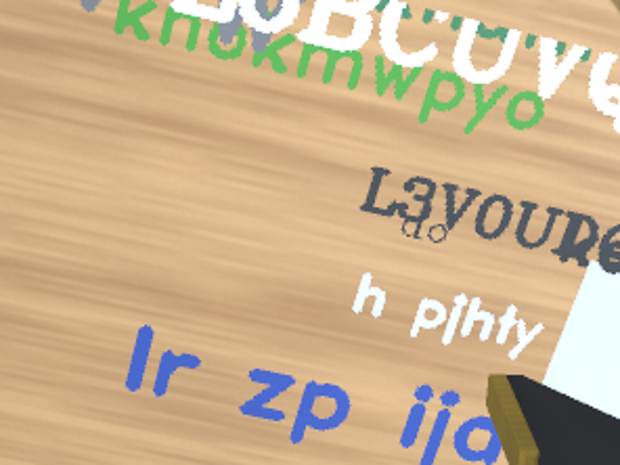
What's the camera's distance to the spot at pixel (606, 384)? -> 10.4 inches
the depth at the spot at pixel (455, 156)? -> 9.4 inches
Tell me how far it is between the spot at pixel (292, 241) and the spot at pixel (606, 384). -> 3.2 inches
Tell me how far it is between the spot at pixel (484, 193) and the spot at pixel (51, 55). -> 3.8 inches
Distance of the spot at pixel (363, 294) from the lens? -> 9.8 inches
